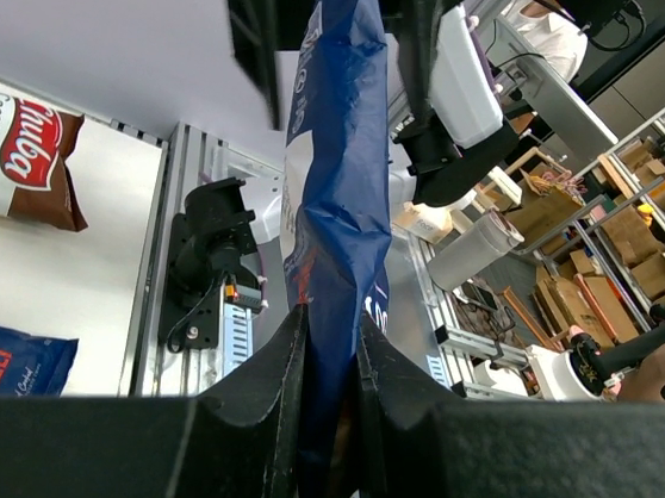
Let me know the depth of the surface at (x=278, y=97).
a) 11cm b) 19cm
b
Give me the depth of the surface at (x=4, y=63).
a) 65cm b) 113cm c) 197cm
a
What's the depth of the surface at (x=555, y=178) in this frame?
a) 350cm b) 75cm c) 209cm d) 125cm
a
Out of the surface at (x=53, y=232) and the surface at (x=657, y=294), which one is the farther away?
a) the surface at (x=657, y=294) b) the surface at (x=53, y=232)
a
What distance separates the surface at (x=538, y=248) from the camera?
a) 100cm b) 366cm c) 191cm
b
